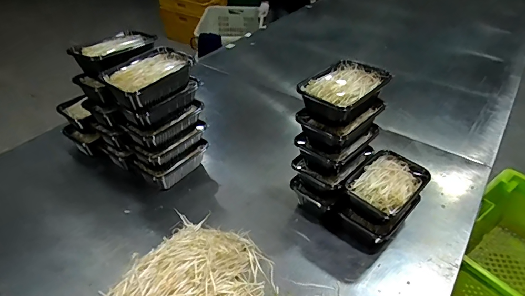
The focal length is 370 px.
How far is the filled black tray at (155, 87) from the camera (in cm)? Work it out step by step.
Opposite edges: (113, 95), (192, 58)
Actual size ~ 18.8 cm
Apparent size = sqrt((192 - 113)**2 + (95 - 58)**2) = 87 px
Depth = focal length * actual size / apparent size = 370 * 18.8 / 87 = 80.0 cm
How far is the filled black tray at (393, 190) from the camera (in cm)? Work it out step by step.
Opposite edges: (407, 158), (362, 213)
Actual size ~ 15.1 cm
Apparent size = sqrt((407 - 362)**2 + (213 - 158)**2) = 71 px
Depth = focal length * actual size / apparent size = 370 * 15.1 / 71 = 78.7 cm
